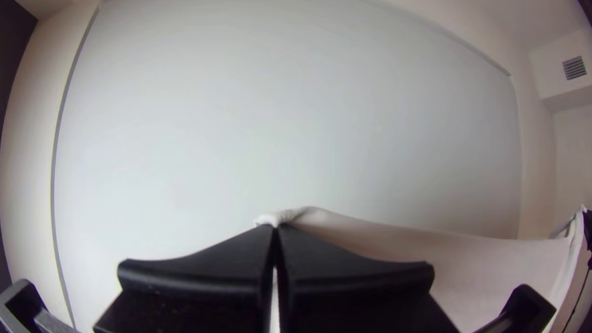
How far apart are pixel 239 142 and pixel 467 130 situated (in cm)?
71.2

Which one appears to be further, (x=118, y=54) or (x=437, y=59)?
(x=437, y=59)

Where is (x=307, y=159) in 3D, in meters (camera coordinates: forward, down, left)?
(0.524, -0.016, -0.026)

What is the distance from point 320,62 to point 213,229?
482 mm

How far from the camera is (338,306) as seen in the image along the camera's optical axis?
0.132ft

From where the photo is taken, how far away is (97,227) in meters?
0.438

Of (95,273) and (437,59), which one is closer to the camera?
(95,273)

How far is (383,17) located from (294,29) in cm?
31.0

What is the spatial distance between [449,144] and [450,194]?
0.149 meters

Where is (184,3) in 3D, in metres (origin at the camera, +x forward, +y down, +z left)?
(0.508, -0.501, 0.323)

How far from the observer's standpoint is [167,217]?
47.0cm

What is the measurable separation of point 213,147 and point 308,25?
16.45 inches

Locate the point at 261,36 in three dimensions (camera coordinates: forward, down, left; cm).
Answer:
(53.1, -34.1, 8.4)

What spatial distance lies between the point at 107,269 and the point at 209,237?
348 mm

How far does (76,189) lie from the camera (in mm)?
435

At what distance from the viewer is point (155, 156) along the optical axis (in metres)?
0.477

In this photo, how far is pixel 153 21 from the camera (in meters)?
0.493

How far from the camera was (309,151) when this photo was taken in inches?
20.72

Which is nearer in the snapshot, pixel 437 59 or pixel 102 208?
pixel 102 208

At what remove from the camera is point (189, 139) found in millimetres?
492

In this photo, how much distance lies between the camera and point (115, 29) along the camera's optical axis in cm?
47.5
